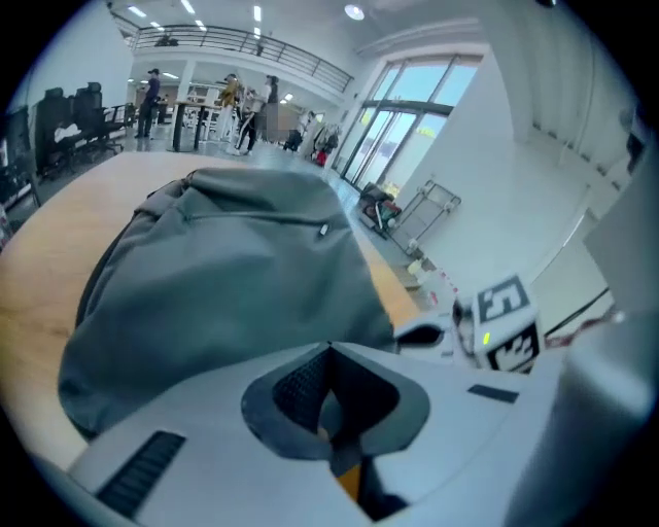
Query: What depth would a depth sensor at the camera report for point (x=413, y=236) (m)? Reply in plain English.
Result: Estimated at 2.09 m.
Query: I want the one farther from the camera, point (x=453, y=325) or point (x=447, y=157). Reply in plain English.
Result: It would be point (x=447, y=157).
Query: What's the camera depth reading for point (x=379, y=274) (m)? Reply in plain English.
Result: Estimated at 0.39 m.
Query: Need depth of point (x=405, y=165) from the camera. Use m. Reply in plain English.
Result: I'd estimate 2.53 m.
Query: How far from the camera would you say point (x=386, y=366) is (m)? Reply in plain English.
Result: It's about 0.07 m away.
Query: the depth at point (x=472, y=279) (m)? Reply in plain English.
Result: Approximately 1.46 m.
